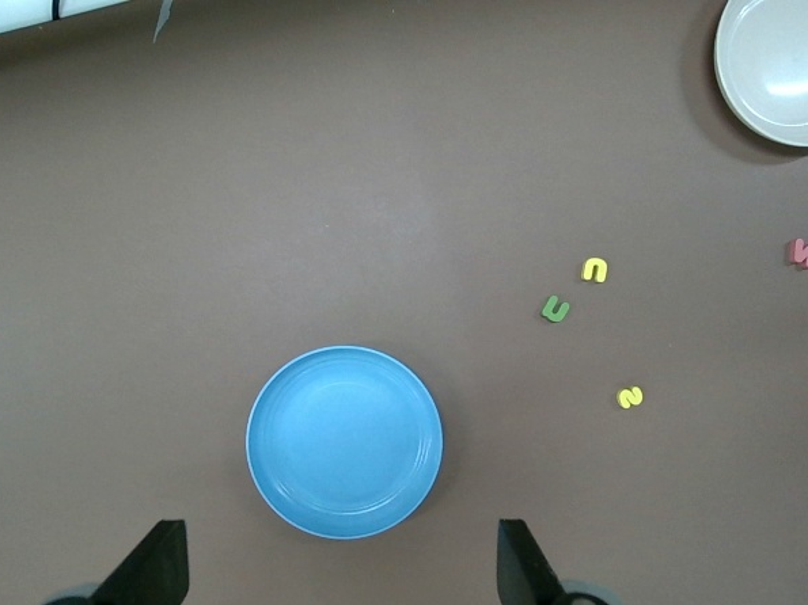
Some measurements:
For the fingertips to be even with the blue plate seen at column 344, row 433, the arm must advance 15.0 in.
The side of the gripper that the blue plate seen at column 344, row 433 is on is the left.
